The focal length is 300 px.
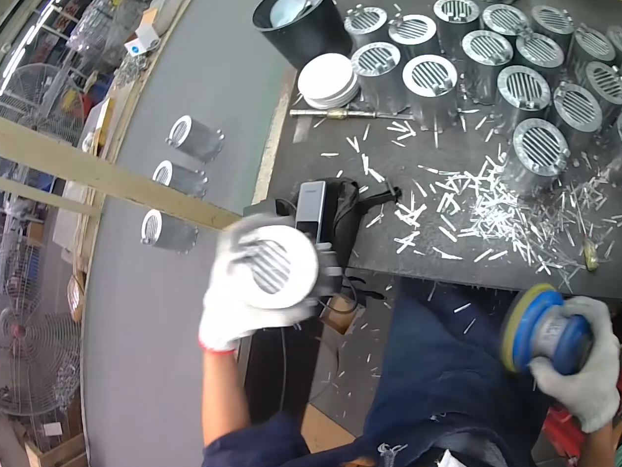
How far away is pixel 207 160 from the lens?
757 millimetres

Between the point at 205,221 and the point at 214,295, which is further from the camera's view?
the point at 205,221

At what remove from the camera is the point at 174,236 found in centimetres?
66.9

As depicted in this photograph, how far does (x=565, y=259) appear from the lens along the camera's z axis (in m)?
0.36

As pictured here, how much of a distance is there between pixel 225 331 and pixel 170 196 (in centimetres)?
22.6

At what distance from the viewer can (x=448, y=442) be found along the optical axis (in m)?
0.28

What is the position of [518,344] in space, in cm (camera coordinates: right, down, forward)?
(22.6, 12.0, 25.8)

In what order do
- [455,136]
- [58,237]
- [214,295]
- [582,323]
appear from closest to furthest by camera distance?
[582,323], [214,295], [455,136], [58,237]

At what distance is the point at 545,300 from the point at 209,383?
0.44 m

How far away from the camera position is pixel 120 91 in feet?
3.87

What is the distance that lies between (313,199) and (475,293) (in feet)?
1.25

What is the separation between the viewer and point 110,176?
0.33 metres

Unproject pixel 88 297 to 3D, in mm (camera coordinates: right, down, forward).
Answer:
(-927, 266, 994)

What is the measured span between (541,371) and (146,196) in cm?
54.7

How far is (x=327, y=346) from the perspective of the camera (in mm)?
1283

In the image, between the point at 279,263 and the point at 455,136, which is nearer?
the point at 279,263

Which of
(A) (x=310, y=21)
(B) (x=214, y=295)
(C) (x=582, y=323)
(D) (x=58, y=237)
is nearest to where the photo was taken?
(C) (x=582, y=323)

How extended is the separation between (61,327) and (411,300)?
7.649ft

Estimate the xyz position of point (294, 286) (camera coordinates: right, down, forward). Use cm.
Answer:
(-1.7, 5.5, 31.0)

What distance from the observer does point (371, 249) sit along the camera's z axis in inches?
20.14

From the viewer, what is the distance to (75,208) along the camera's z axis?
3.277 feet

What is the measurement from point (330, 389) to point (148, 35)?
2005 millimetres

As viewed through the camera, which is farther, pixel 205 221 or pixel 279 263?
pixel 205 221
